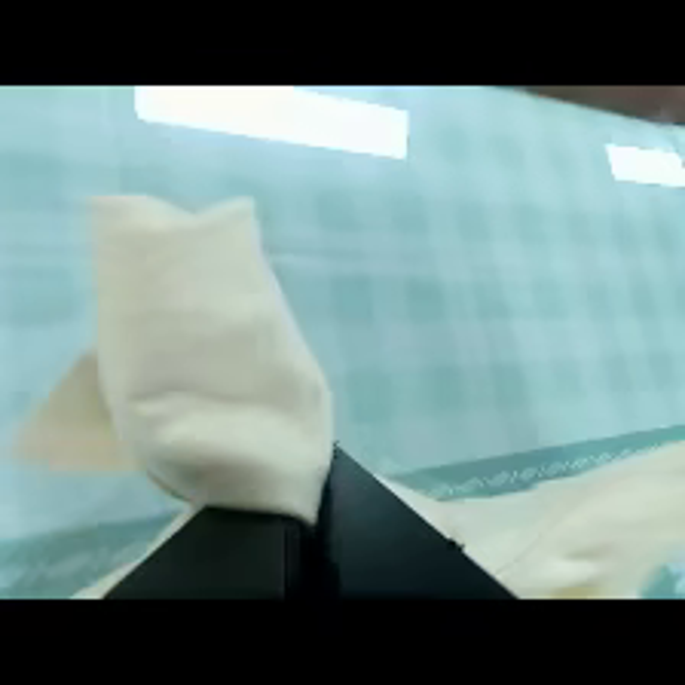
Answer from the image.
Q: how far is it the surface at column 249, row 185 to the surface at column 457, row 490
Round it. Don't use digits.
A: Twenty-nine centimetres
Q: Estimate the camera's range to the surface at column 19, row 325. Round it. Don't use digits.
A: Forty-four centimetres
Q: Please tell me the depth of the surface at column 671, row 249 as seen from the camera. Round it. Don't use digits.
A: Eighty-four centimetres
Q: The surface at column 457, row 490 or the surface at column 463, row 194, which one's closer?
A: The surface at column 457, row 490
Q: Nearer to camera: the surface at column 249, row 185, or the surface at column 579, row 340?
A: The surface at column 249, row 185
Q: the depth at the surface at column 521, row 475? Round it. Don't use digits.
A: Sixty-two centimetres
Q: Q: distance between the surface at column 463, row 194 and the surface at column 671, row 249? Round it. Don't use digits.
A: Thirty-one centimetres
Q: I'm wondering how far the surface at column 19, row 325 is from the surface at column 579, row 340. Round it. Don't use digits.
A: Fifty-one centimetres
